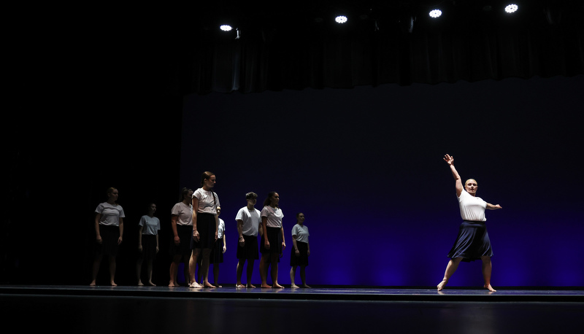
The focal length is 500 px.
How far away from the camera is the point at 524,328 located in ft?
7.93

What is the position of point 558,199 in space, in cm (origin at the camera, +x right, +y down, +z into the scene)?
(440, 54, 830)

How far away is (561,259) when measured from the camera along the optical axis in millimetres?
8102

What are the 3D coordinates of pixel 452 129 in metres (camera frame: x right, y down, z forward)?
(2.83, -0.66, 8.87)

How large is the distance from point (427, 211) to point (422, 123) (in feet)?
5.20

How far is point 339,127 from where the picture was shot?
934 centimetres

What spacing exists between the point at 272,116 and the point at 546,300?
19.8 ft

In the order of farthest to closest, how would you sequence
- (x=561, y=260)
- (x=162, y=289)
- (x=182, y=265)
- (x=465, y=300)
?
(x=182, y=265)
(x=561, y=260)
(x=162, y=289)
(x=465, y=300)

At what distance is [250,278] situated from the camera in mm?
7211

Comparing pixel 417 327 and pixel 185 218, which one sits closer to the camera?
pixel 417 327

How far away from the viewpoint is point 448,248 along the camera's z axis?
8.52 meters

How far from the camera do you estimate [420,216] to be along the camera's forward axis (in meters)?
8.71

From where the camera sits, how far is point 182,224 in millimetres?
6898

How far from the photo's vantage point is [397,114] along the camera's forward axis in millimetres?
9133

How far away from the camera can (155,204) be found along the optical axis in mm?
8344

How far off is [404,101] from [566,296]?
16.5 feet

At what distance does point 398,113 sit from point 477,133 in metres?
1.40

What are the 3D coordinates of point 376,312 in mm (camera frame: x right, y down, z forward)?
(569, 982, 3391)

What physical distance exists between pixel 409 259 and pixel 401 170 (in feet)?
5.11

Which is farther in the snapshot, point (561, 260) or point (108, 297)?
point (561, 260)

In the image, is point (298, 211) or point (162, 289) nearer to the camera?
point (162, 289)

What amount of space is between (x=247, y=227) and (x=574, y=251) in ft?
17.3

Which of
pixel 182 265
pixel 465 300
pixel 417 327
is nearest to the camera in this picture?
pixel 417 327
